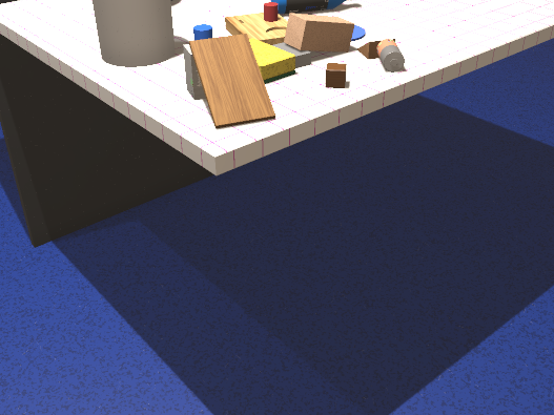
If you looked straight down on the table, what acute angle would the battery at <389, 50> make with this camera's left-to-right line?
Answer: 88 degrees
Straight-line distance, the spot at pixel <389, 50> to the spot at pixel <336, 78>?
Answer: 11.1 centimeters
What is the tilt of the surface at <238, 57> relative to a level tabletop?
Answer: 35 degrees
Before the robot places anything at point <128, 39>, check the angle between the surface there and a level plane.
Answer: 90 degrees
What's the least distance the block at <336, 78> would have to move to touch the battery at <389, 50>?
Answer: 6.9 centimeters
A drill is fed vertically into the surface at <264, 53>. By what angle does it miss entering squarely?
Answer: 0 degrees
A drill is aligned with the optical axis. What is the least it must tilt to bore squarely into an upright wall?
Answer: 33 degrees
